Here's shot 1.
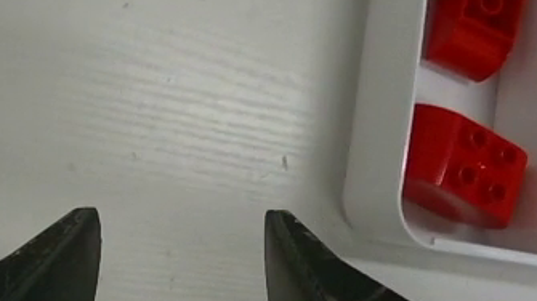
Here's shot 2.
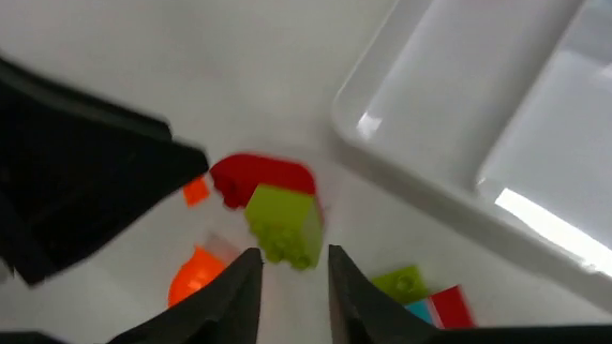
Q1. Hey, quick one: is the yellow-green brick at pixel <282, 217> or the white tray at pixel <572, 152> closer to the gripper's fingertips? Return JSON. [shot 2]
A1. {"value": "yellow-green brick"}

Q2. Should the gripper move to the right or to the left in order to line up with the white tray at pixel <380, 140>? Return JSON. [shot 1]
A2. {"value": "right"}

